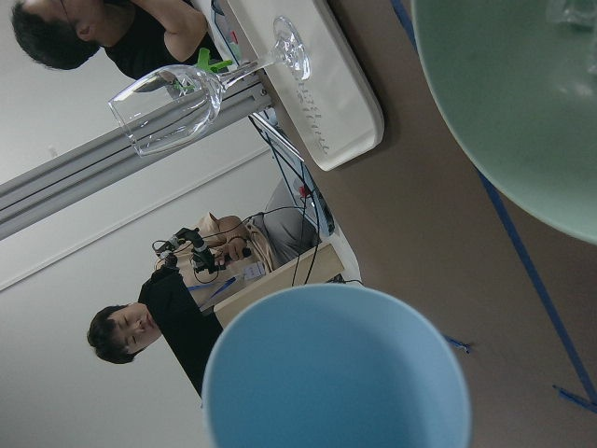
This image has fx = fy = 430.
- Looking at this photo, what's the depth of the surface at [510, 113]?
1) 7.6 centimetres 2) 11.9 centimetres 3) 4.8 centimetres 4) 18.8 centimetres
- 4)
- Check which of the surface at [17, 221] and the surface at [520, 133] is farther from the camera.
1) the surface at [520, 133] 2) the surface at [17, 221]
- 2)
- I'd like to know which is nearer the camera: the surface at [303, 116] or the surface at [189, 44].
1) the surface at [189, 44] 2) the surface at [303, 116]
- 2)
